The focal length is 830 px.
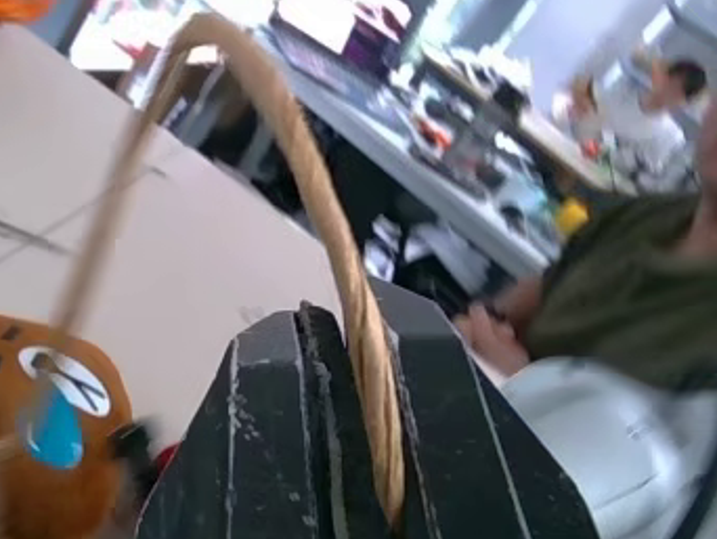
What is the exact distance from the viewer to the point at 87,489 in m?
0.272

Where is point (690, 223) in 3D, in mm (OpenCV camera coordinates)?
(389, -54, 1036)

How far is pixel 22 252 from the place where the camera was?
411 millimetres

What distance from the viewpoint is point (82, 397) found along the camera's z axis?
282mm

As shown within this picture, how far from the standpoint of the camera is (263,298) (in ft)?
1.797

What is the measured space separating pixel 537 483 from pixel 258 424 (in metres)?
0.022

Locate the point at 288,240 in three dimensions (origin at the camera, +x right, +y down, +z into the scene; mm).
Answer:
(-57, -23, 666)

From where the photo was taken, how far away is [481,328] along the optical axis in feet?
3.448

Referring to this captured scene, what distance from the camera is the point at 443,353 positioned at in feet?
0.243

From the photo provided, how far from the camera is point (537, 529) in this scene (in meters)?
0.062

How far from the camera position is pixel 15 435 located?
10.12 inches

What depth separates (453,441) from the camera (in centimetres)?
6.6

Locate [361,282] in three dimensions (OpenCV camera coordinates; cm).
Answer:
(0.0, 0.1, 7.5)
